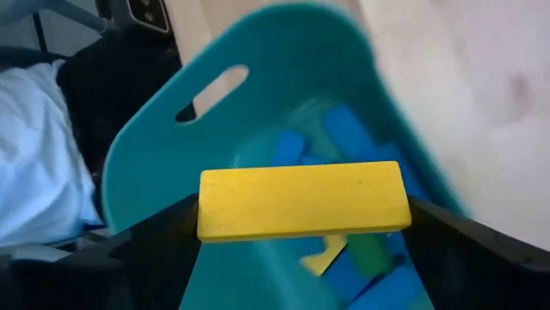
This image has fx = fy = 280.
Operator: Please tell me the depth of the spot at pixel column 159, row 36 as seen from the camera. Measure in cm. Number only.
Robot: 28.8
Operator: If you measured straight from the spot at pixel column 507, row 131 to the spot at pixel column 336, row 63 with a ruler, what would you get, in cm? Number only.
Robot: 12.9
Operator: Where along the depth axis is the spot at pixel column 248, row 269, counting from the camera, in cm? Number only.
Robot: 24.5
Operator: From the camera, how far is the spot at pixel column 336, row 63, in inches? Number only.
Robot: 6.4
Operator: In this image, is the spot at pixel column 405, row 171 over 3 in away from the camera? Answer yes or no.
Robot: Yes.
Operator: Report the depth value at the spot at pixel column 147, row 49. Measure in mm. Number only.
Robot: 313
